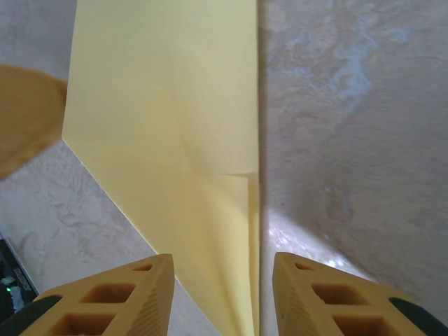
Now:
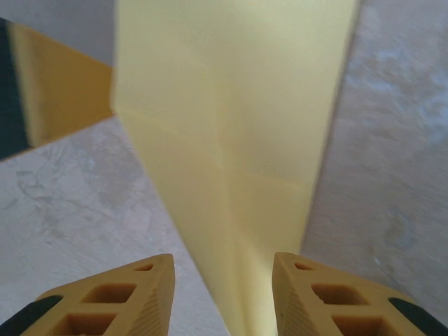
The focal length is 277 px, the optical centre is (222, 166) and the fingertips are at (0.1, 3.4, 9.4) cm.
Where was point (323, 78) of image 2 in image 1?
[249, 75]
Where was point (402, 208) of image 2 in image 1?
[336, 181]
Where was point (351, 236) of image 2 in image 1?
[300, 216]
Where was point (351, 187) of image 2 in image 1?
[290, 170]
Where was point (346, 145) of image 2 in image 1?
[278, 131]
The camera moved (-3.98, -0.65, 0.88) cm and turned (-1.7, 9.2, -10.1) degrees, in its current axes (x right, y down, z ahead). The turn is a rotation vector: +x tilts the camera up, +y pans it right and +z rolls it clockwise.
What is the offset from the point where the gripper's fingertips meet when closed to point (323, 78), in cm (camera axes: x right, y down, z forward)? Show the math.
Match in image 1: (249, 75)
Lens distortion: small
With the camera's turn undone = (249, 75) rotated by (1.7, -9.2, 10.1) degrees = (221, 69)
Disparity in x = 221 - 323 = -102 px
Pixels from centre = 221 - 222 = -1 px
Depth = (focal length * move right - pixels from centre * move ahead) / disparity = (277 * (-3.98) - (-1) * 0.88) / (-102) = (-1102.46 - (-0.88)) / (-102) = -1101.58 / (-102) = 10.8 cm
Right of the camera = (x - centre x) * depth / focal length = (323 - 222) * 10.8 / 277 = 3.9 cm
Down from the camera = (y - centre y) * depth / focal length = (78 - 166) * 10.8 / 277 = -3.4 cm
Offset = (right, down, depth) - fingertips = (3.9, -3.4, 10.8) - (0.1, 3.4, 9.4) = (3.8, -6.8, 1.4) cm
If I closed now, would that point be between the fingertips? no
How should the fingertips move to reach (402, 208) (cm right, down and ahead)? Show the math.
Match in image 1: (336, 181)
Lens distortion: small
With the camera's turn undone = (336, 181) rotated by (1.7, -9.2, 10.1) degrees = (283, 187)
Disparity in x = 283 - 402 = -119 px
Pixels from centre = 283 - 222 = 61 px
Depth = (focal length * move right - pixels from centre * move ahead) / disparity = (277 * (-3.98) - 61 * 0.88) / (-119) = (-1102.46 - 53.68) / (-119) = -1156.14 / (-119) = 9.7 cm
Right of the camera = (x - centre x) * depth / focal length = (402 - 222) * 9.7 / 277 = 6.3 cm
Down from the camera = (y - centre y) * depth / focal length = (208 - 166) * 9.7 / 277 = 1.5 cm
Offset = (right, down, depth) - fingertips = (6.3, 1.5, 9.7) - (0.1, 3.4, 9.4) = (6.2, -1.9, 0.3) cm
If I closed now, would that point be between the fingertips? no
